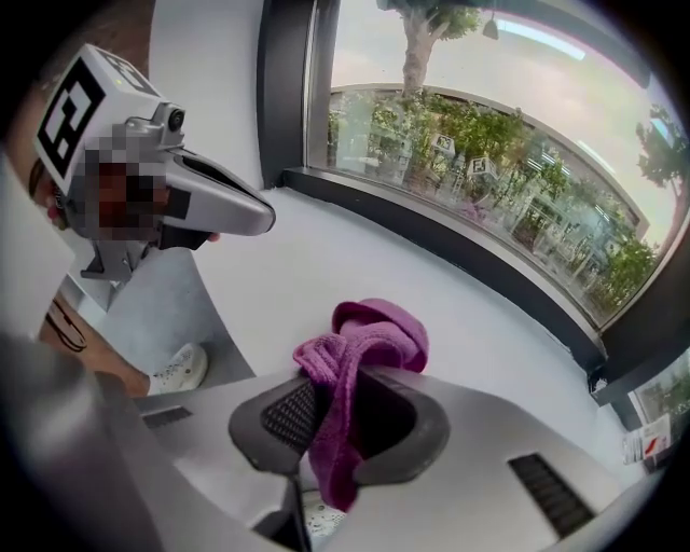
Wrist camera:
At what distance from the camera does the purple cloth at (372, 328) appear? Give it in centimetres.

11.0 cm.

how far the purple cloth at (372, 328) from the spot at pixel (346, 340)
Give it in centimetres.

Just about 2.0 cm.

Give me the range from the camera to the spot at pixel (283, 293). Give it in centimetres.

Somewhere near 18.5 cm.

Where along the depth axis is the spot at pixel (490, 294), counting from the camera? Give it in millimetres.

198 mm from the camera.

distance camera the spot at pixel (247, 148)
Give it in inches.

Maybe 12.4 in.

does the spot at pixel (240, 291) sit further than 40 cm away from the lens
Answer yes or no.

no

